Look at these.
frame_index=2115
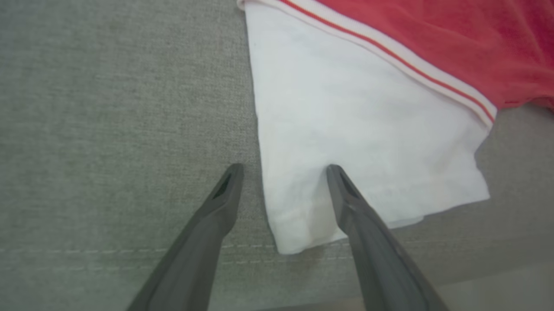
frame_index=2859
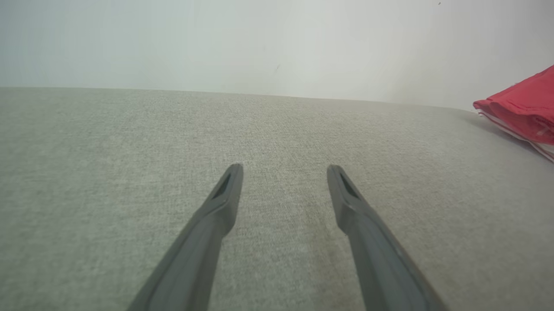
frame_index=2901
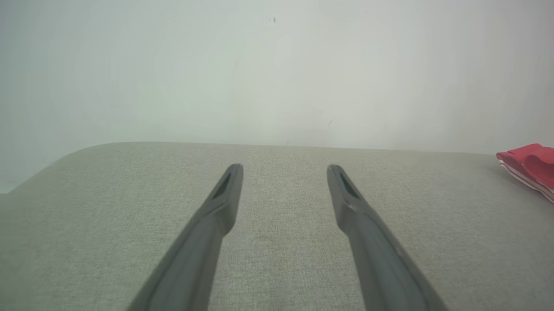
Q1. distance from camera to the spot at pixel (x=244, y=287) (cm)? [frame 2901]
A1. It's roughly 18.2 centimetres from the lens.

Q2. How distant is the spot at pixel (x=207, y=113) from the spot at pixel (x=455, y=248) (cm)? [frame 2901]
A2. 57.9 centimetres

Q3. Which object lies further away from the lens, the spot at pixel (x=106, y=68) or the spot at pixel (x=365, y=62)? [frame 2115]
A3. The spot at pixel (x=365, y=62).

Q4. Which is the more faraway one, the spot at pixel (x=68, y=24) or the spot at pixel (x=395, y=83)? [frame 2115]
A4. the spot at pixel (x=395, y=83)

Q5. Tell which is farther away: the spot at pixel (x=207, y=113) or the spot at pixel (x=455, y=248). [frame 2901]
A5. That would be the spot at pixel (x=207, y=113).

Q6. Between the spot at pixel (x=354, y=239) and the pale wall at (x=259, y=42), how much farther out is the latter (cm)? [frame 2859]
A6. That's about 35.0 centimetres.

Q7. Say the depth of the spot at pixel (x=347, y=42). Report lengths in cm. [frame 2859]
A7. Approximately 48.1 centimetres.

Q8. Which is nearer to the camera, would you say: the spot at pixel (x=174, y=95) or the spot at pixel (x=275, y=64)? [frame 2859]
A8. Going with the spot at pixel (x=174, y=95).

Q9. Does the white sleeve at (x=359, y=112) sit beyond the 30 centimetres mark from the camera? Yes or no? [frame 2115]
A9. No

